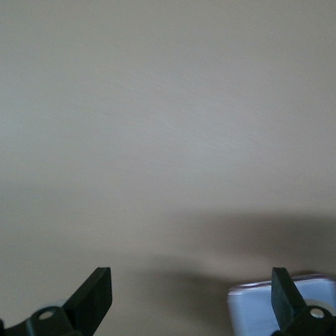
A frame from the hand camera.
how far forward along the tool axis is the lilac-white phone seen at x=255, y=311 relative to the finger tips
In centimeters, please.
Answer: approx. 3.6 cm
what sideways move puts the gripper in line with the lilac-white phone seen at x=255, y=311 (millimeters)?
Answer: right by 46 mm
